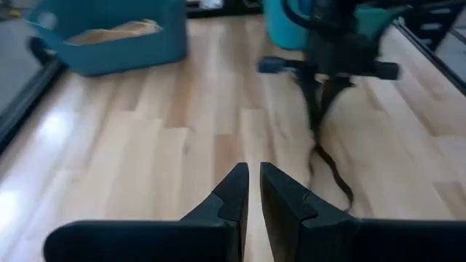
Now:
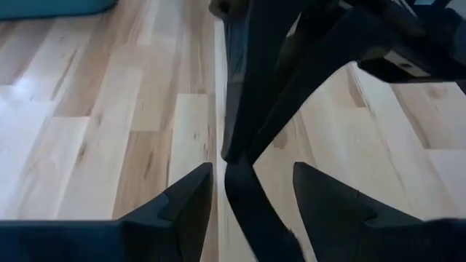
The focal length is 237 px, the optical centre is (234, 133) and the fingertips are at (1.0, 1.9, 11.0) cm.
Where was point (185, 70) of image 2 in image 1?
[243, 93]
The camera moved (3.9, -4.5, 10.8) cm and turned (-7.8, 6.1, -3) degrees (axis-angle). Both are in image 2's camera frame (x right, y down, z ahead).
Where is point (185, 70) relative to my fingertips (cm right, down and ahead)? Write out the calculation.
Match in image 1: (243, 93)
Lens distortion: small
Without the rotation = (243, 93) rotated by (7.8, -6.1, 3) degrees = (221, 59)
Shift in x = 221 - 185 = 36 px
Pixels from centre = 221 - 234 = -13 px
Depth = (focal length * move right - pixels from centre * move ahead) / shift = (237 * 3.9 - (-13) * 10.8) / 36 = (924.3 - (-140.4)) / 36 = 1064.7 / 36 = 29.6 cm
Right of the camera = (x - centre x) * depth / focal length = (185 - 234) * 29.6 / 237 = -6.1 cm
Down from the camera = (y - centre y) * depth / focal length = (70 - 133) * 29.6 / 237 = -7.9 cm
Offset = (right, down, depth) - fingertips = (-6.1, -7.9, 29.6) - (1.0, 1.9, 11.0) = (-7.1, -9.8, 18.6) cm
Between the fingers? no
